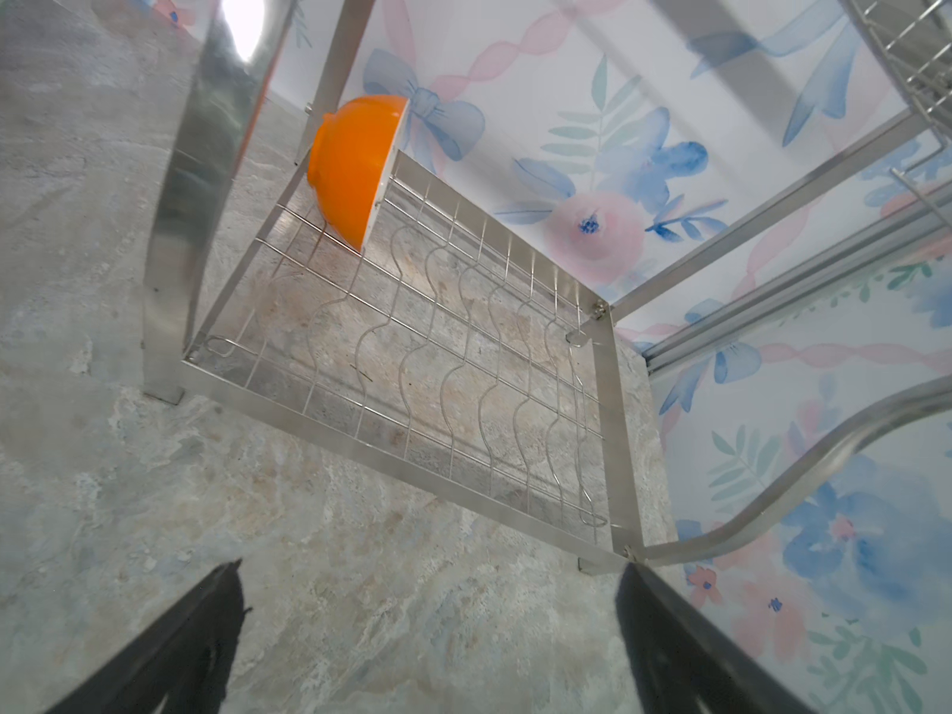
As viewed from the wrist camera, by how much is the orange bowl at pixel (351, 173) above or below the gripper's line in cm?
up: 6.8 cm
Approach-axis distance from fingertips to the orange bowl, please. Report lengths in cm.
around 24.8 cm
Would you say the orange bowl is left or right of the gripper?
left
